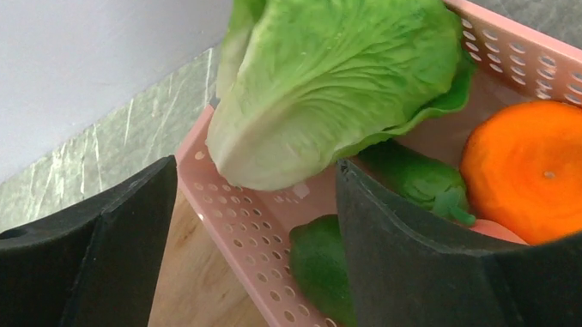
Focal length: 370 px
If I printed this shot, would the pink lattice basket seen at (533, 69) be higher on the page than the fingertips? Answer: Yes
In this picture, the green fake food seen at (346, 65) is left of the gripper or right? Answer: Right
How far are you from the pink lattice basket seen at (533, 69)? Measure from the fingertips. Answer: 16.2 cm
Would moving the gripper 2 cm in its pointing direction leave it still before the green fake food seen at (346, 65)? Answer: Yes
